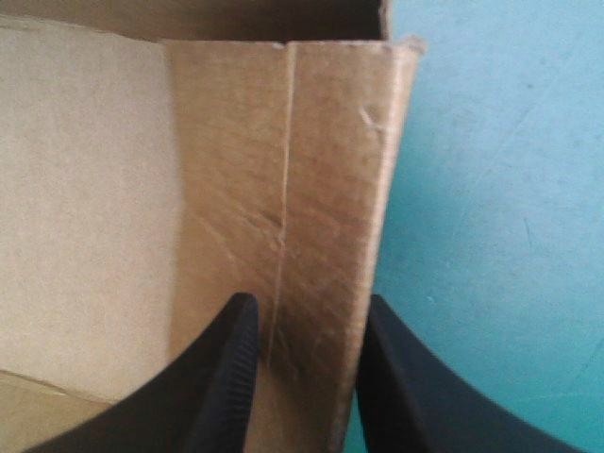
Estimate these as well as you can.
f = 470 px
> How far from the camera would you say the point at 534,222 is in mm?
Depth: 188 millimetres.
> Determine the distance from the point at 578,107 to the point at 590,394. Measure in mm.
About 118 millimetres, straight-line.
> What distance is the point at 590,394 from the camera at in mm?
That's 195 millimetres.
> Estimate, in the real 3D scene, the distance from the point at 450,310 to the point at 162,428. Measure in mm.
They're about 160 millimetres apart.
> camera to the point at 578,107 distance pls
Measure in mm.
Its depth is about 178 millimetres.
